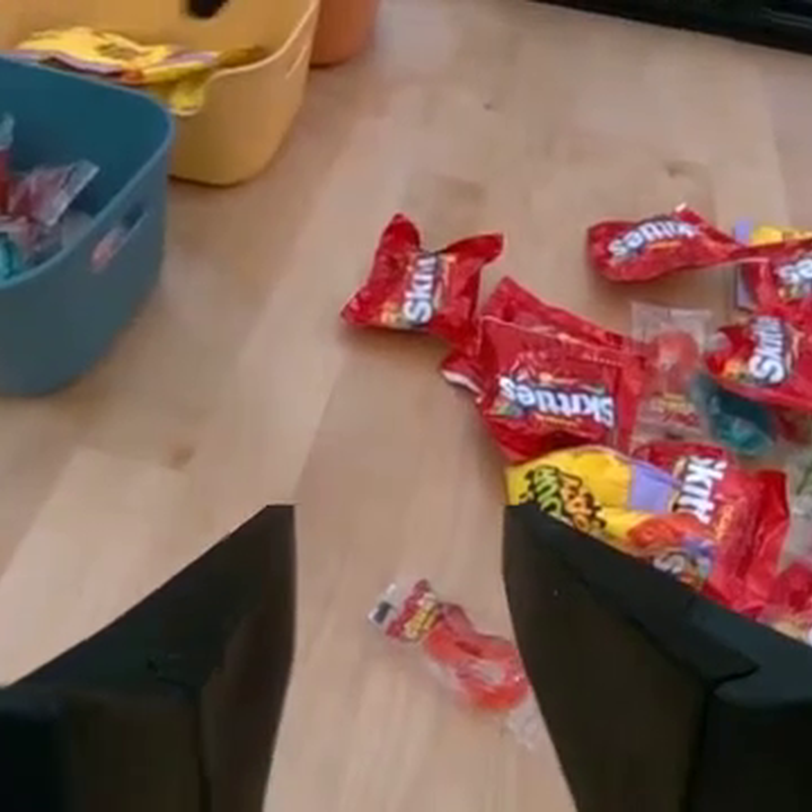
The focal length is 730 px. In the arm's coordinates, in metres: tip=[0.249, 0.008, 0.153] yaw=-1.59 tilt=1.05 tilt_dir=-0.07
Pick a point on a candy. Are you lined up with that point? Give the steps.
Candy: at (641, 249)
Where the gripper would land if lowered vertically: (333, 796)
Offset right in the image ≈ 0.159 m
Offset up in the image ≈ 0.261 m
Image right, in the arm's axes = (cos(yaw), sin(yaw)) = (cos(-1.59), sin(-1.59)) = (-0.019, -1.000)
Image up, in the arm's axes = (-sin(yaw), cos(yaw)) = (1.000, -0.019)
Move = offset right × image right + offset up × image up = 0.159 × (-0.019, -1.000) + 0.261 × (1.000, -0.019) = (0.258, -0.164) m
New position = tip + move = (0.249, 0.008) + (0.258, -0.164) = (0.507, -0.156) m
Distance to move = √(0.258² + (-0.164)²) = 0.306 m
Lined up (within 0.02 m)? 0.306 ≥ 0.02, so no
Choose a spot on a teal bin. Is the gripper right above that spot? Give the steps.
Teal bin: at (25, 337)
Where the gripper would land if lowered vertically: (333, 796)
Offset right in the image ≈ -0.125 m
Offset up in the image ≈ 0.149 m
Image right, in the arm's axes = (cos(yaw), sin(yaw)) = (cos(-1.59), sin(-1.59)) = (-0.019, -1.000)
Image up, in the arm's axes = (-sin(yaw), cos(yaw)) = (1.000, -0.019)
Move = offset right × image right + offset up × image up = -0.125 × (-0.019, -1.000) + 0.149 × (1.000, -0.019) = (0.151, 0.122) m
New position = tip + move = (0.249, 0.008) + (0.151, 0.122) = (0.400, 0.130) m
Distance to move = √(0.151² + 0.122²) = 0.194 m
Lined up (within 0.02 m)? 0.194 ≥ 0.02, so no
